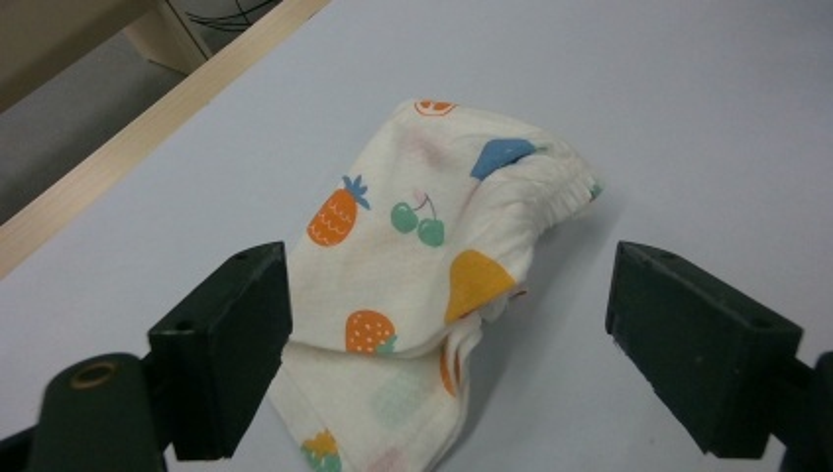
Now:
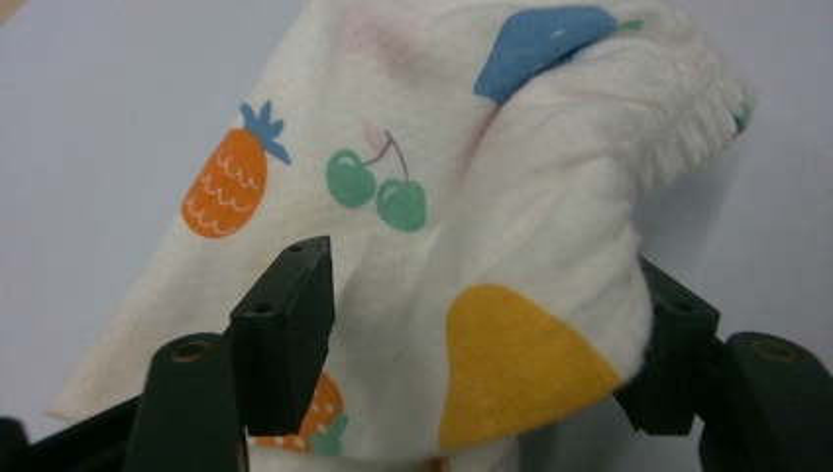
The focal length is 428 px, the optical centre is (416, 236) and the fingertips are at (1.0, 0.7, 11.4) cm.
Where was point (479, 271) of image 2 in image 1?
[465, 248]
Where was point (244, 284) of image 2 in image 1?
[342, 270]
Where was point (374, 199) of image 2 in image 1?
[416, 229]
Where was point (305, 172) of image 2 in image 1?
[378, 213]
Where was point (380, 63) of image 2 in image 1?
[423, 159]
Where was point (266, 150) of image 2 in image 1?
[356, 201]
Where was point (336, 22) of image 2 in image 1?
[402, 137]
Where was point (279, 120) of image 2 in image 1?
[365, 186]
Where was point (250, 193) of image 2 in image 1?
[346, 224]
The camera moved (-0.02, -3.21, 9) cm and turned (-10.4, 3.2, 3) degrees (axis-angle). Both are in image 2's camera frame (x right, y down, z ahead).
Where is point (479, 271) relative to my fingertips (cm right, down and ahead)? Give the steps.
Same point in image 1: (465, 248)
Lens distortion: small
Corrected for the turn = (465, 248) rotated by (10.4, -3.2, -3) degrees = (440, 168)
Disparity in y = 168 - 271 = -103 px
Pixels from centre = 168 - 236 = -68 px
Depth = (focal length · move down - pixels from centre · move ahead) / disparity = (428 · (-3.21) - (-68) · 9) / (-103) = (-1373.88 - (-612)) / (-103) = -761.88 / (-103) = 7.4 cm
Right of the camera = (x - centre x) · depth / focal length = (479 - 416) · 7.4 / 428 = 1.1 cm
Down from the camera = (y - centre y) · depth / focal length = (271 - 236) · 7.4 / 428 = 0.6 cm
From the fingertips = (right, down, depth) - fingertips = (1.1, 0.6, 7.4) - (1.0, 0.7, 11.4) = (0.1, -0.1, -4.0) cm
Would the fingertips close on that exact spot? maybe
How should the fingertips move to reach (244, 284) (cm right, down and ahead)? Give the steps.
Same point in image 1: (342, 270)
Lens distortion: small
Corrected for the turn = (342, 270) rotated by (10.4, -3.2, -3) degrees = (317, 197)
Disparity in y = 197 - 284 = -87 px
Pixels from centre = 197 - 236 = -39 px
Depth = (focal length · move down - pixels from centre · move ahead) / disparity = (428 · (-3.21) - (-39) · 9) / (-87) = (-1373.88 - (-351)) / (-87) = -1022.88 / (-87) = 11.8 cm
Right of the camera = (x - centre x) · depth / focal length = (244 - 416) · 11.8 / 428 = -4.7 cm
Down from the camera = (y - centre y) · depth / focal length = (284 - 236) · 11.8 / 428 = 1.3 cm
From the fingertips = (right, down, depth) - fingertips = (-4.7, 1.3, 11.8) - (1.0, 0.7, 11.4) = (-5.7, 0.6, 0.4) cm
Would the fingertips close on that exact spot? no
